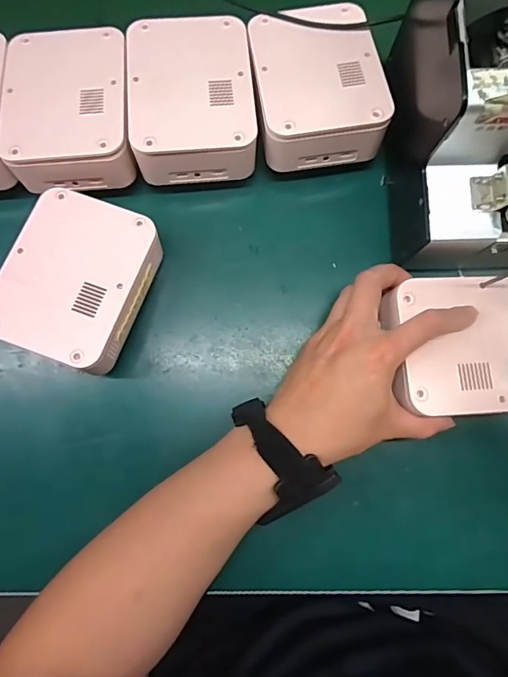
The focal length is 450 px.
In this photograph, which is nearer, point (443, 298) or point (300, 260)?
point (443, 298)

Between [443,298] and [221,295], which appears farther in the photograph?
[221,295]

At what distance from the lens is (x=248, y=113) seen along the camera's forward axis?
1.128ft

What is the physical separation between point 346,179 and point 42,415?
12.99 inches

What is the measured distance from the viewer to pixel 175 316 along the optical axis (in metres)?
0.384

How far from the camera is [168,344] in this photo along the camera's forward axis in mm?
382

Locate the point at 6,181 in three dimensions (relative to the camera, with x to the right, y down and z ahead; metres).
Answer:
(-0.205, -0.130, 0.365)

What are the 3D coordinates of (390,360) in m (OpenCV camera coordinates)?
(0.089, 0.014, 0.297)

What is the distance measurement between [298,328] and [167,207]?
15.7cm

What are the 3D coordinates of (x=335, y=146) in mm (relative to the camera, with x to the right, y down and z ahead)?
(65, -153, 356)

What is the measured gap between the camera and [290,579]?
1.201 feet

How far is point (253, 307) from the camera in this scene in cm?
38.6

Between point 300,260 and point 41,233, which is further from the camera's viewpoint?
point 300,260

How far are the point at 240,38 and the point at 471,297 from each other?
0.275 m

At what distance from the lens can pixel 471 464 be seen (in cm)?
39.3

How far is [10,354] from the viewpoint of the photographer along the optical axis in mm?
382

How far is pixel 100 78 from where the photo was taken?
0.352 meters

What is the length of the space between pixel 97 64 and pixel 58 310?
0.202 metres

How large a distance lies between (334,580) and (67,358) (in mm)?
280

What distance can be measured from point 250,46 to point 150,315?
0.235m

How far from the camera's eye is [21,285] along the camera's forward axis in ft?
1.091
